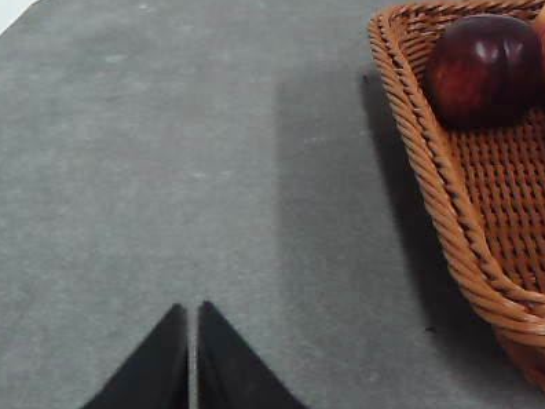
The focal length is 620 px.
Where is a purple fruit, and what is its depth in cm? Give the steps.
Position in the image: (485, 69)
Opposite edges: (482, 14), (482, 128)
Span in the image = 128 - 14 = 114 px
Actual span ≈ 6.4 cm
Depth = focal length * actual span / span in the image = 620 * 6.4 / 114 = 34.8 cm
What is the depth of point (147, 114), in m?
0.45
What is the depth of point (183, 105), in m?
0.46
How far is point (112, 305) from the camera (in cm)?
29.3
